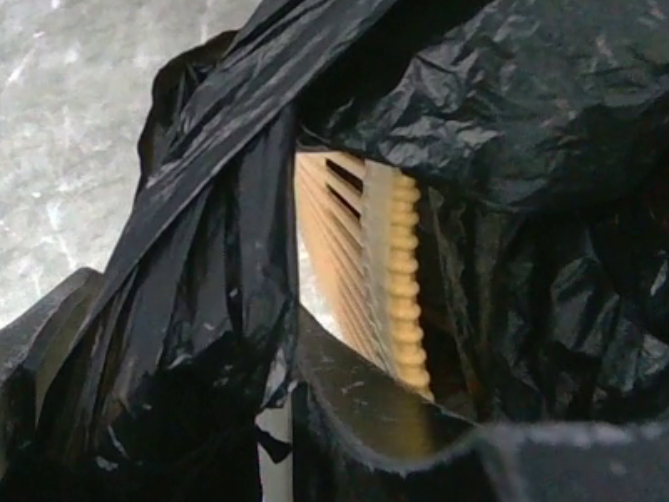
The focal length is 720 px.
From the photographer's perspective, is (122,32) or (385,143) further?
(122,32)

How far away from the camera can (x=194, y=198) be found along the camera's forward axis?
131 mm

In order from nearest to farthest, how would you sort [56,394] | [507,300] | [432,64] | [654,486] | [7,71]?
[654,486]
[56,394]
[432,64]
[507,300]
[7,71]

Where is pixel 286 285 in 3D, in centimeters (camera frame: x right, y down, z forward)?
(-0.9, 0.6, 12.7)

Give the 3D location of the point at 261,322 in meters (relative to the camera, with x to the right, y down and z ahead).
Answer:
(-0.013, 0.012, 0.124)

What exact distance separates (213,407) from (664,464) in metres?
0.095

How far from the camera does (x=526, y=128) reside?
0.497ft

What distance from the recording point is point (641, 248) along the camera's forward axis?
0.221 m

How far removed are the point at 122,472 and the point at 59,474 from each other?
11 mm

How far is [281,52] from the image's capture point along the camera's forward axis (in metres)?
0.147

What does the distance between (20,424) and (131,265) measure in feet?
0.145

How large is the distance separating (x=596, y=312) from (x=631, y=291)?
12 millimetres

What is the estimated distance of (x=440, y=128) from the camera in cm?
15.1

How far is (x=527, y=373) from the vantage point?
0.212 m

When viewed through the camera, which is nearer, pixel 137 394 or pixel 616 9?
pixel 137 394

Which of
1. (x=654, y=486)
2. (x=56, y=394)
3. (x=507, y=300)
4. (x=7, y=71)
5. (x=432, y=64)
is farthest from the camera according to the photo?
(x=7, y=71)

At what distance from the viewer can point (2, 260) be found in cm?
36.5

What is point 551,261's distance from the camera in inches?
8.36

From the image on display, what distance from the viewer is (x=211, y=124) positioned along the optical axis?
14.3cm

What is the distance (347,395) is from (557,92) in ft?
0.296

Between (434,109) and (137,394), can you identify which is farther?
(434,109)

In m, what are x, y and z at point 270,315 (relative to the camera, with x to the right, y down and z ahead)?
(-0.011, 0.011, 0.124)

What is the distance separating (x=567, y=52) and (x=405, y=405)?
9.3cm
